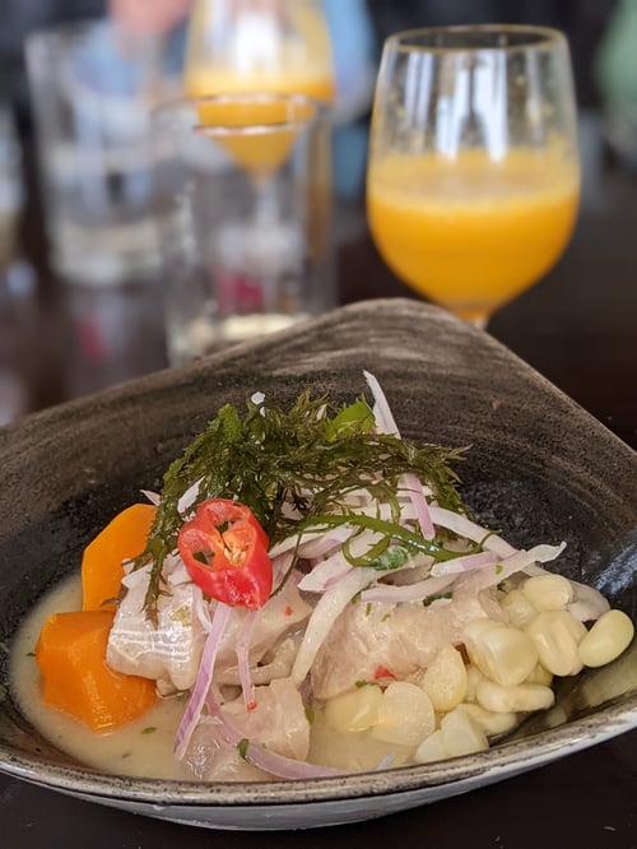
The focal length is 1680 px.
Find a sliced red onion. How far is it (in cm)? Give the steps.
Pixel: (409, 477)
Edge pixels: (367, 371), (432, 538)
Size in pixels = sqrt((432 - 367)^2 + (538 - 371)^2) = 179 px
Real size ≈ 5.3 cm
Distance from the camera = focal length * real size / size in pixels = 1680 * 5.3 / 179 = 49.7 cm
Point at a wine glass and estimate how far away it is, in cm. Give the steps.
Pixel: (474, 161)
Edge pixels: (466, 319), (482, 26)
Size in pixels = sqrt((482 - 466)^2 + (319 - 26)^2) = 293 px
Real size ≈ 11.9 cm
Distance from the camera = focal length * real size / size in pixels = 1680 * 11.9 / 293 = 68.2 cm
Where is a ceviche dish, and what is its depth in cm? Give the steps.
Pixel: (302, 612)
Edge pixels: (17, 643), (598, 592)
Size in pixels = sqrt((598 - 17)^2 + (643 - 592)^2) = 583 px
Real size ≈ 16.7 cm
Distance from the camera = focal length * real size / size in pixels = 1680 * 16.7 / 583 = 48.1 cm
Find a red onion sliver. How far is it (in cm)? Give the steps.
Pixel: (201, 680)
Edge pixels: (177, 759), (224, 604)
Size in pixels = sqrt((224 - 177)^2 + (759 - 604)^2) = 162 px
Real size ≈ 4.5 cm
Distance from the camera = focal length * real size / size in pixels = 1680 * 4.5 / 162 = 46.7 cm
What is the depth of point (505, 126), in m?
0.675
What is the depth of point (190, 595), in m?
0.478
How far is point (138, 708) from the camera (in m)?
0.482
